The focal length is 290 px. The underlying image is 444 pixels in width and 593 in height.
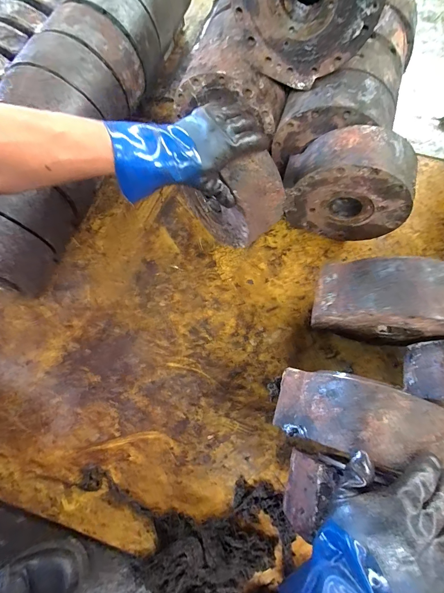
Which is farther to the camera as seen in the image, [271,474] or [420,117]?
[420,117]

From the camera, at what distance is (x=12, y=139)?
29.4 cm

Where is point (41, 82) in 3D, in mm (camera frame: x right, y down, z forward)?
(-330, -392, 538)

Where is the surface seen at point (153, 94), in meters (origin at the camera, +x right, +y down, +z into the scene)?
(-0.190, -0.558, 0.813)

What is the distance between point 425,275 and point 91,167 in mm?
463

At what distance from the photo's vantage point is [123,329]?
62.1 centimetres

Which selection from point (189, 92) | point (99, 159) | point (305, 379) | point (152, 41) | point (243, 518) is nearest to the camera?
point (99, 159)

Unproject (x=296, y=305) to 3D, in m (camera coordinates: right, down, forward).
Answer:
(0.160, 0.020, 0.630)

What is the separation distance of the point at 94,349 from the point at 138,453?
22.0 cm

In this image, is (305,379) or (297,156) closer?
(305,379)

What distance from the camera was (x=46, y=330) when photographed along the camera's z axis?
0.613m

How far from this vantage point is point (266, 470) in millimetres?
534

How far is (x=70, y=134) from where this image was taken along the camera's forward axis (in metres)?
0.328

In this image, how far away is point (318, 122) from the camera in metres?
0.526

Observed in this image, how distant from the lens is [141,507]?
0.510 meters

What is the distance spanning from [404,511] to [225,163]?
1.541 ft

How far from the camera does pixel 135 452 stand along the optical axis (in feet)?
1.785

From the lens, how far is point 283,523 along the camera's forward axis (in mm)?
494

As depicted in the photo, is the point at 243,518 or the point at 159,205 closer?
the point at 243,518

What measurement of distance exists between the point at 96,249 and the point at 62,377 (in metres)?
0.286

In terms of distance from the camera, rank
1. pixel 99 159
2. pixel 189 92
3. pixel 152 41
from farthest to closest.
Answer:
1. pixel 152 41
2. pixel 189 92
3. pixel 99 159

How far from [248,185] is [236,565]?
0.595 metres

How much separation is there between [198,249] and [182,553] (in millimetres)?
547
